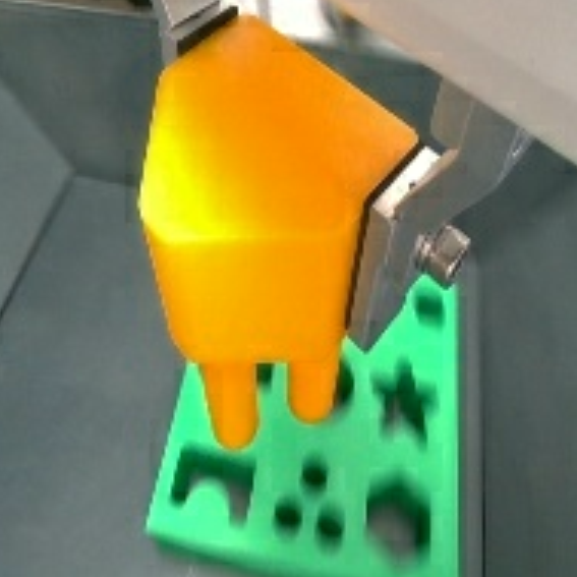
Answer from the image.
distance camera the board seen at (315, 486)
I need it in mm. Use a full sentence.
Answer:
The camera is separated from the board seen at (315, 486) by 391 mm.
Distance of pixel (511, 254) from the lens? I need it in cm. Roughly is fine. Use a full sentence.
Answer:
The z-distance from the camera to pixel (511, 254) is 50 cm.
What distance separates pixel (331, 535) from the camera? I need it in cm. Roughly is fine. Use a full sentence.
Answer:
The distance from the camera to pixel (331, 535) is 37 cm.
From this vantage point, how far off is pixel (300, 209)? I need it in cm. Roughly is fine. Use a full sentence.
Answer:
The distance between the lens and pixel (300, 209) is 12 cm.
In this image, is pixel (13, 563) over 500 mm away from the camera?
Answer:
no
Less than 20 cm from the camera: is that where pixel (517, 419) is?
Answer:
no
